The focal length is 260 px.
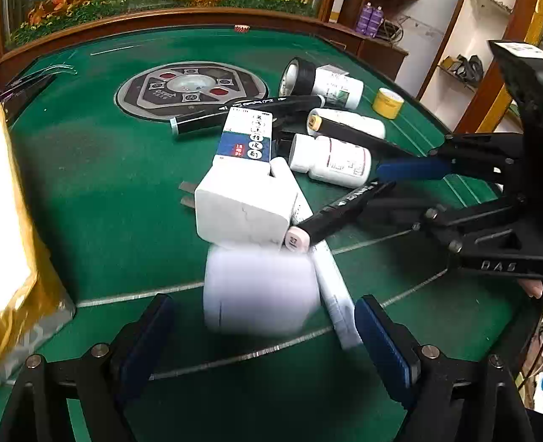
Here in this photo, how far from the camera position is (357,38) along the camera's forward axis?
45.48 inches

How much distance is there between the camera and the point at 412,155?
0.249m

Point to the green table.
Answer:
(108, 196)

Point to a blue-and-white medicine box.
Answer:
[245,136]

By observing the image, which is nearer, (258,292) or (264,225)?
(258,292)

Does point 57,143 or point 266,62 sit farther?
point 266,62

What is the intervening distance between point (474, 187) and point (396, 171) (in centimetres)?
21.5

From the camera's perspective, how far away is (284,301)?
4.22 inches

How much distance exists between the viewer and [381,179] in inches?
7.46

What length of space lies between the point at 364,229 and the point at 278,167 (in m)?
0.079

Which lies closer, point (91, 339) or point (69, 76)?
point (91, 339)

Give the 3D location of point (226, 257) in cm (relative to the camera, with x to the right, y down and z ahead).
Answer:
(-1.9, 1.6, 11.1)

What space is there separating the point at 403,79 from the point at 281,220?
1.810m

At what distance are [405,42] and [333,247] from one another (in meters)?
1.829

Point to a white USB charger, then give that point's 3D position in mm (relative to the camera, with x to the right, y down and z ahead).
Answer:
(260,293), at (-4, 30, 106)

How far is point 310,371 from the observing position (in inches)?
4.64

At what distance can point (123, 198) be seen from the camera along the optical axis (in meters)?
0.161

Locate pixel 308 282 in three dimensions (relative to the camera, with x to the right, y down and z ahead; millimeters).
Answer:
(16, 27, 111)

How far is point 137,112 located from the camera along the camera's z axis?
9.07 inches

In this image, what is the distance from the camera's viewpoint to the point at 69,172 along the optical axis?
6.51 inches

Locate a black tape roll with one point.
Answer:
(298, 75)

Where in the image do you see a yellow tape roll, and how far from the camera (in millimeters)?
(387,102), 314 millimeters
